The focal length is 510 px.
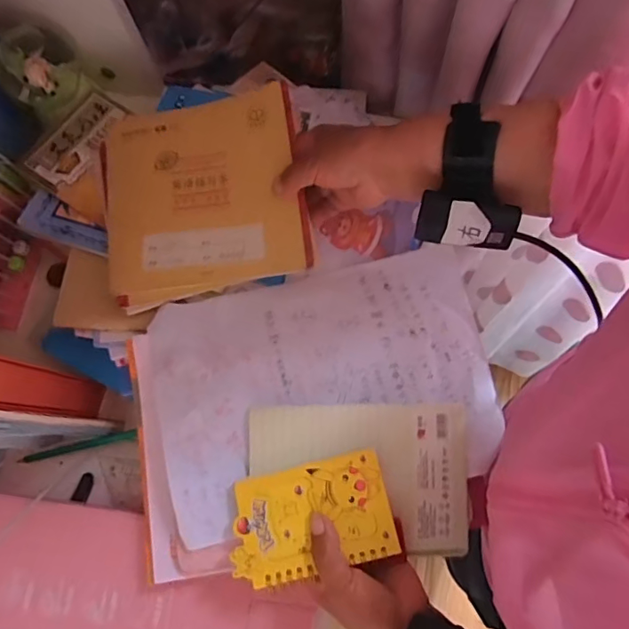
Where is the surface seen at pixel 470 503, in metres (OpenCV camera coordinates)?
(0.137, 0.166, 0.446)

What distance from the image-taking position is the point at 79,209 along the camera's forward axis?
19.53 inches

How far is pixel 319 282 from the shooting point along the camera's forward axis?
478 mm

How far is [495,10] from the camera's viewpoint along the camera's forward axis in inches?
14.92

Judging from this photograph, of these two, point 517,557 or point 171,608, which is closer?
point 517,557

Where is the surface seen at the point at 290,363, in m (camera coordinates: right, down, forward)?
(-0.021, 0.044, 0.451)

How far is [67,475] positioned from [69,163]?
0.32m

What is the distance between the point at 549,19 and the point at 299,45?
0.44 m

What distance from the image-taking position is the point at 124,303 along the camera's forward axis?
1.507ft

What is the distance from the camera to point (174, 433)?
1.431 feet

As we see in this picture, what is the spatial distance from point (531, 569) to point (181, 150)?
43.4 centimetres

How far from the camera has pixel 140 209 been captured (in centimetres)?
47.3

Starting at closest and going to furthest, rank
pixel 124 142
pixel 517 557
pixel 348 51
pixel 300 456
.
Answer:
pixel 517 557
pixel 300 456
pixel 124 142
pixel 348 51

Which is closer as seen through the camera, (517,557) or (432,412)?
(517,557)

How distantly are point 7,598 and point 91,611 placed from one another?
0.07 meters

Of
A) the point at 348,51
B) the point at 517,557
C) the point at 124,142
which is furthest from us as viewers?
the point at 348,51

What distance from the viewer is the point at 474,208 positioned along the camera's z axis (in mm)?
359

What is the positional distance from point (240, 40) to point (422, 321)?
0.55 m

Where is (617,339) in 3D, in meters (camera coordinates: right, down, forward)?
(0.159, 0.013, 0.267)

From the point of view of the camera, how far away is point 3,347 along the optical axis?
537 millimetres

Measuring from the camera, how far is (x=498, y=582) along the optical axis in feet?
1.09

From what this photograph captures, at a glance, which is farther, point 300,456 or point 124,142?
point 124,142

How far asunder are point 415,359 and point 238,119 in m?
0.27
